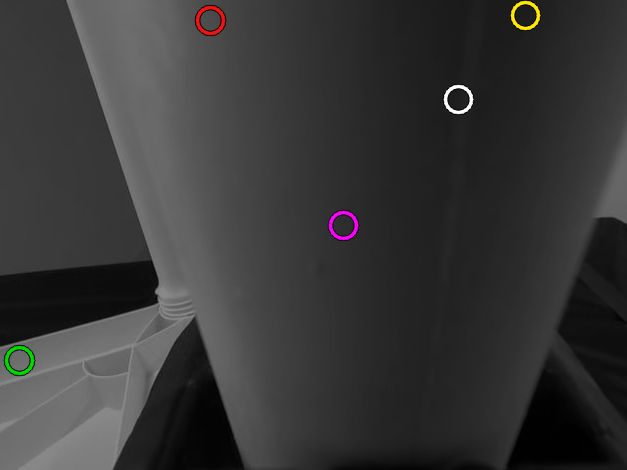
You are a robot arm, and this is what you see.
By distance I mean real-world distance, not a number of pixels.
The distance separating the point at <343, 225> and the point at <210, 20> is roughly 2.6 centimeters.
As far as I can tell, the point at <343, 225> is 4.6 centimeters from the camera.
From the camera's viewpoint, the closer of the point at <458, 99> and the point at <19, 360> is the point at <458, 99>.
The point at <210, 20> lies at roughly 3.9 centimeters from the camera.
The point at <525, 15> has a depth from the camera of 3.8 centimeters.
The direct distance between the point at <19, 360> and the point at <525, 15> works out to 40.5 centimeters.
